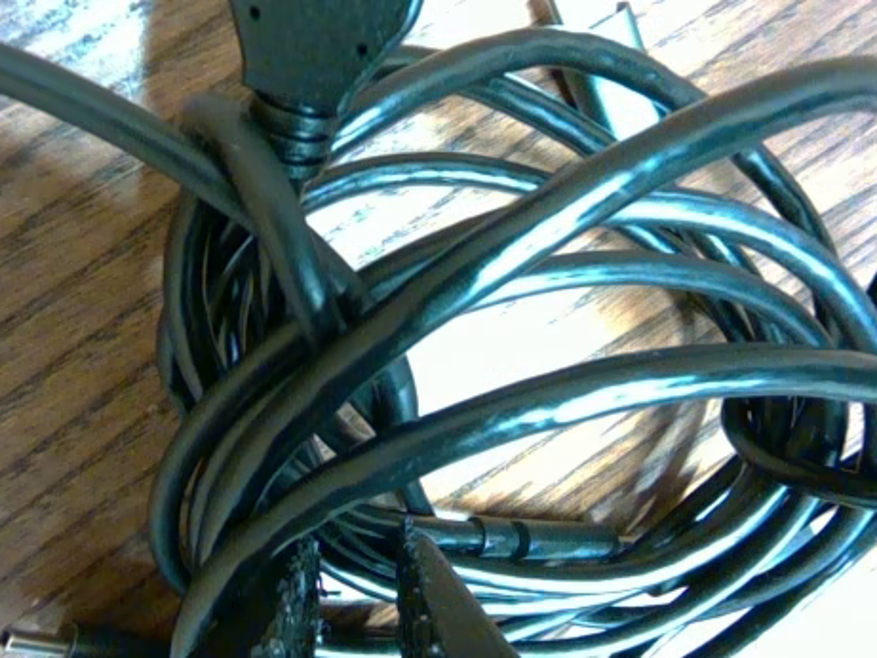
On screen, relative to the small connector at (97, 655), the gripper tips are higher.
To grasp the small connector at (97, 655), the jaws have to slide left.
